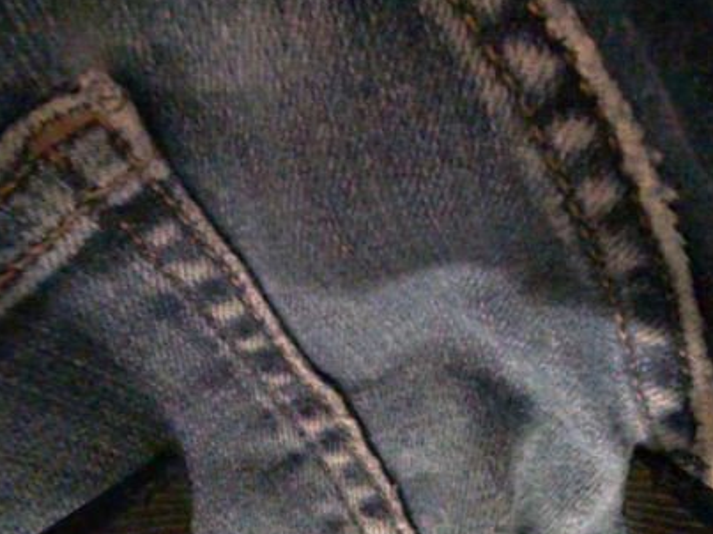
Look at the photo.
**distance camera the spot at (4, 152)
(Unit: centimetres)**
roughly 7 cm

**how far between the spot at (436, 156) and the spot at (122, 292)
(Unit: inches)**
roughly 2 in

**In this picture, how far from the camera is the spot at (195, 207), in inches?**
roughly 3 in

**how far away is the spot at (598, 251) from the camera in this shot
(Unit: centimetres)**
roughly 8 cm

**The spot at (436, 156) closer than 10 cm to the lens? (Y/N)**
Y

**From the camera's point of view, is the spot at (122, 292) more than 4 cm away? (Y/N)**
Y

